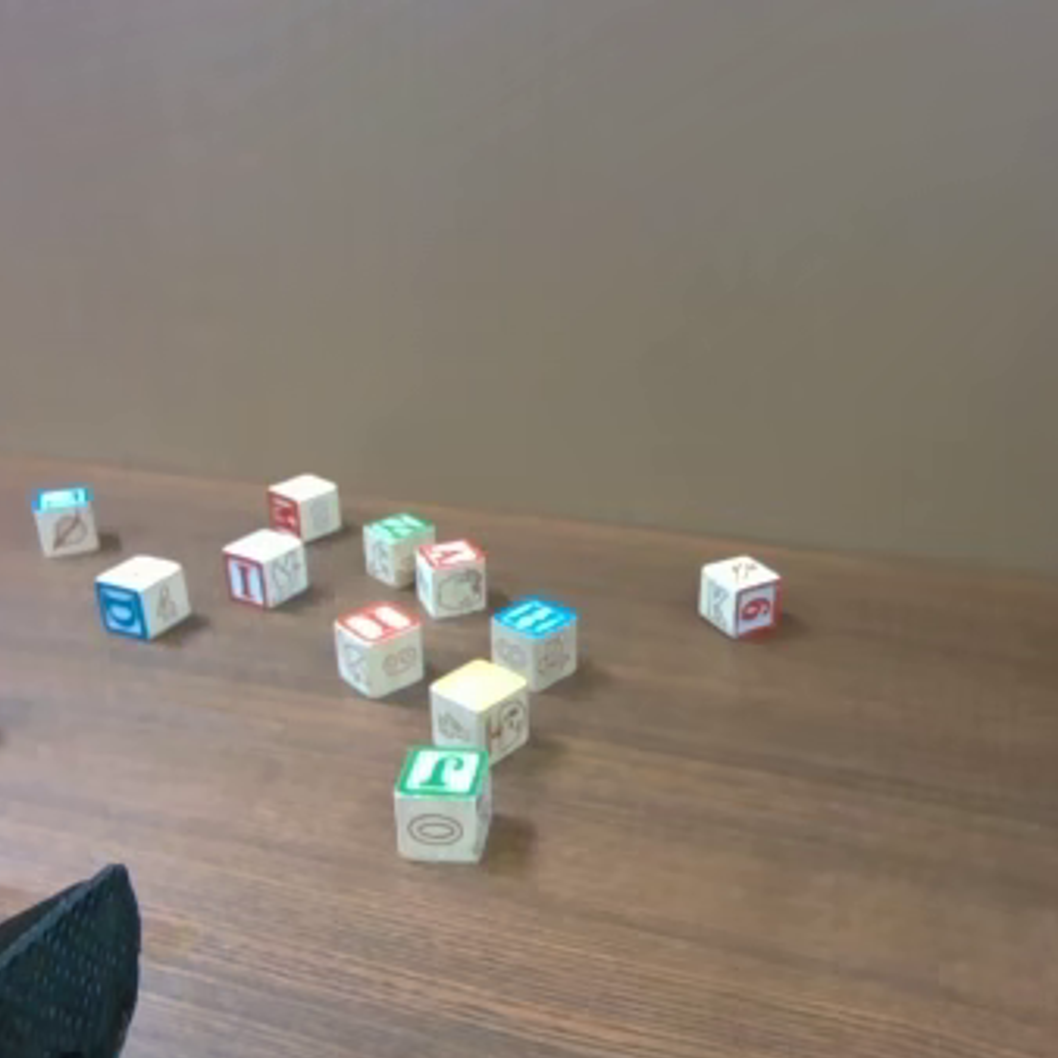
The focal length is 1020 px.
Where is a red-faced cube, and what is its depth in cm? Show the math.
Location: (740, 583)
Opposite edges: (699, 597), (777, 597)
Apparent size = 777 - 699 = 78 px
True size: about 4.0 cm
Depth = focal length * true size / apparent size = 1020 * 4.0 / 78 = 52.3 cm
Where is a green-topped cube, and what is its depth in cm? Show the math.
Location: (446, 771)
Opposite edges: (442, 749), (442, 859)
Apparent size = 859 - 749 = 110 px
True size: about 3.9 cm
Depth = focal length * true size / apparent size = 1020 * 3.9 / 110 = 36.2 cm
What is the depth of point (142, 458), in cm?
72.3
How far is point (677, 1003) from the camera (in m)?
0.31
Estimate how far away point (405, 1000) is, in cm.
31.0
